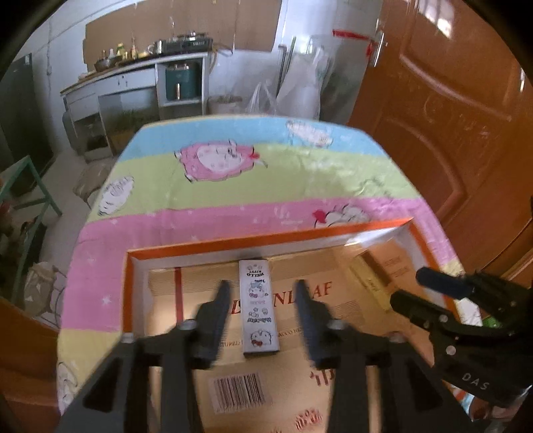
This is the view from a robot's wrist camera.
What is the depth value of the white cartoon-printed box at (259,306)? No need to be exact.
approx. 14 centimetres
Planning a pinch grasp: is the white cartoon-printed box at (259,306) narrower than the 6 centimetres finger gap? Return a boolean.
true
